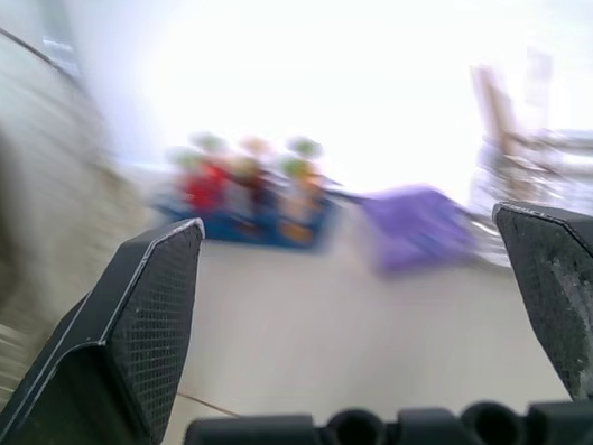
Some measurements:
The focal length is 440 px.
Q1. I want to know how far pixel (278, 211) is from the camera. In inches, please.
A1. Roughly 23.3 inches

Q2. Along the viewing direction, how far away is pixel (110, 420), in inches?
A2. Roughly 2.6 inches

Q3. Give me the depth of pixel (111, 266). In inches, please.
A3. Roughly 3.0 inches

Q4. Tell me how far it is between pixel (179, 248) and pixel (110, 420). In inches, please.
A4. Roughly 1.4 inches

Q5. Tell me the distance between pixel (469, 224) and pixel (481, 409). In inches, please.
A5. Roughly 18.9 inches

Q6. How far off is pixel (179, 248) from whoever took this picture, in inches?
A6. Roughly 3.6 inches

